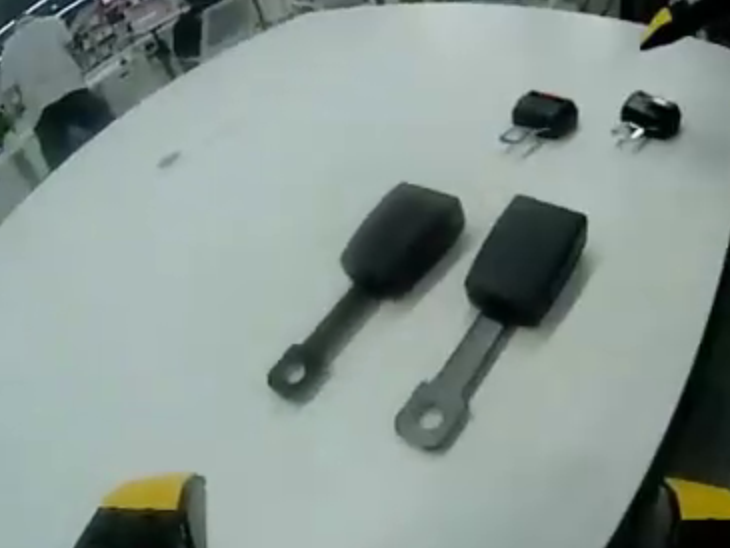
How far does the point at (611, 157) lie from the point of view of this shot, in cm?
29.7 cm
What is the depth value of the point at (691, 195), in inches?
9.7 in
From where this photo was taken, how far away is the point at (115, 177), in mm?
537 mm
